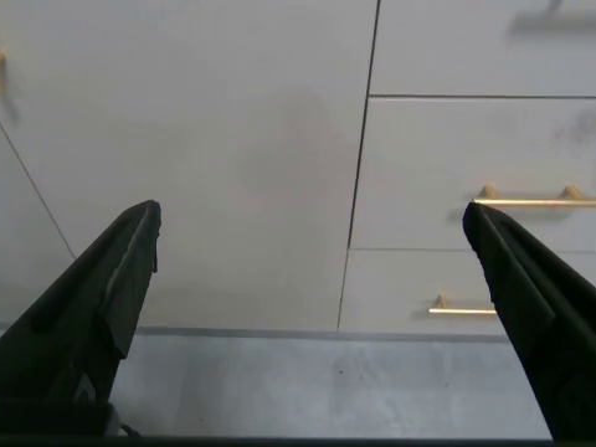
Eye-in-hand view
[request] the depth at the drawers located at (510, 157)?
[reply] The drawers located at (510, 157) appear at a camera distance of 17.0 inches.
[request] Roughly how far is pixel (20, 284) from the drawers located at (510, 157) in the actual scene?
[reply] The estimated distance from the drawers located at (510, 157) to pixel (20, 284) is 27.4 inches.
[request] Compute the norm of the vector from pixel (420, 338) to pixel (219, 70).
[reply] The vector from pixel (420, 338) to pixel (219, 70) has a length of 23.4 inches.
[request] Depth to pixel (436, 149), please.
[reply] The camera sees pixel (436, 149) at a depth of 16.7 inches.
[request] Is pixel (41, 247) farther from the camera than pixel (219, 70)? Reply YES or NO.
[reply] YES
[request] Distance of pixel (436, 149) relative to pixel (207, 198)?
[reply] In the real scene, pixel (207, 198) and pixel (436, 149) are separated by 10.1 inches, point to point.
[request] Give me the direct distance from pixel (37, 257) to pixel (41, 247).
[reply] The distance from pixel (37, 257) to pixel (41, 247) is 1.1 inches.
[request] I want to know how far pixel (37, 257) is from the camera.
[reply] By my estimate, pixel (37, 257) is 22.0 inches from the camera.
